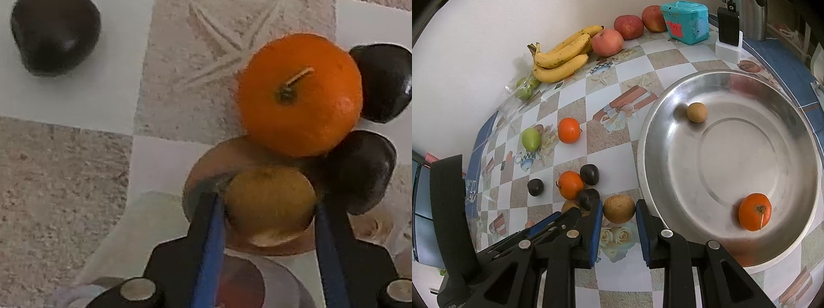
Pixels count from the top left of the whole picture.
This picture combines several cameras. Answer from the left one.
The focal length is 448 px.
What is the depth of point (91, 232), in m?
0.13
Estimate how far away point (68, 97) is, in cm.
13.5
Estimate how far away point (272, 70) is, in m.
0.13
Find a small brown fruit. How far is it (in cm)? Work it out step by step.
Position in the image: (270, 199)
Edges: (259, 167), (283, 243)
Size in the image = sqrt((283 - 259)^2 + (243 - 167)^2) = 80 px
Real size ≈ 2.3 cm
Depth = focal length * real size / size in the image = 448 * 2.3 / 80 = 12.9 cm
